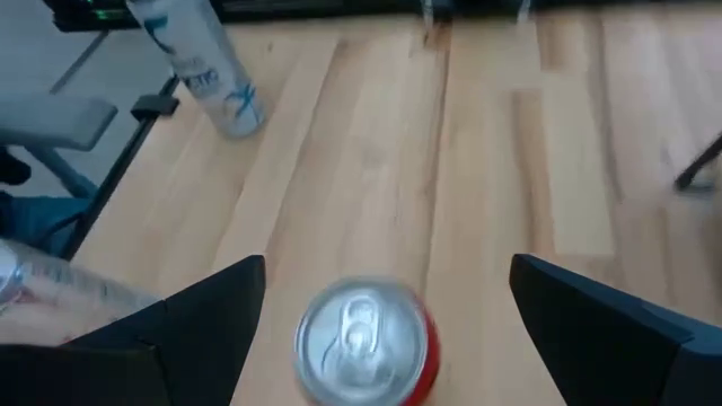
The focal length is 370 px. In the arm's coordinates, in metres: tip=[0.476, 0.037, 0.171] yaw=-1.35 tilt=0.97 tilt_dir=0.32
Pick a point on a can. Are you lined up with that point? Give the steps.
Can: pixel (367, 337)
Where the gripper would land if lowered vertically: (402, 320)
Error right in the image ≈ -0.015 m
Error up in the image ≈ -0.006 m
Image right, in the arm's axes = (cos(yaw), sin(yaw)) = (cos(-1.35), sin(-1.35)) = (0.219, -0.976)
Image up, in the arm's axes = (-sin(yaw), cos(yaw)) = (0.976, 0.219)
Move = error right * image right + error up * image up = -0.015 * (0.219, -0.976) + (-0.006) * (0.976, 0.219) = (-0.009, 0.013) m
New position = tip + move = (0.476, 0.037) + (-0.009, 0.013) = (0.467, 0.050) m
Distance to move = sqrt((-0.009)^2 + 0.013^2) = 0.016 m
Lined up (within 0.02 m)? 0.016 < 0.02, so yes
